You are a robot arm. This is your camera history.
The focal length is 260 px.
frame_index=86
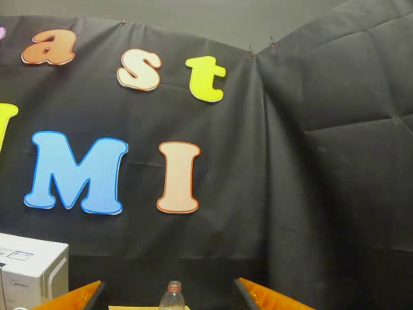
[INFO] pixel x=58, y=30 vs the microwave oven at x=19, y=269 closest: the microwave oven at x=19, y=269
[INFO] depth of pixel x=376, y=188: 0.501m
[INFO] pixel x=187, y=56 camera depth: 1.082m
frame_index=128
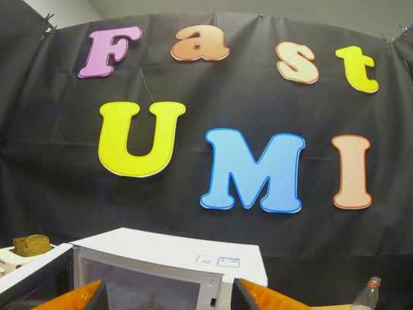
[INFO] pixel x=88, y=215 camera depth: 0.811m
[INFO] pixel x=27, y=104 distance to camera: 0.936m
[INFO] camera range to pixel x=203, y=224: 0.780m
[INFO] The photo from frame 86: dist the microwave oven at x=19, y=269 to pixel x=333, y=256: 0.766m
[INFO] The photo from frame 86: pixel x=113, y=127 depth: 0.841m
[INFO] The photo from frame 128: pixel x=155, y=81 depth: 0.926m
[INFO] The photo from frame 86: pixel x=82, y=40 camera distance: 0.889m
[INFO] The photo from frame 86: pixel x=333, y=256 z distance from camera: 0.595m
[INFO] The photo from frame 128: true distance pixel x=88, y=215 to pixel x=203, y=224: 0.427m
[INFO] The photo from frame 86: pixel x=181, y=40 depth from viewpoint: 1.108m
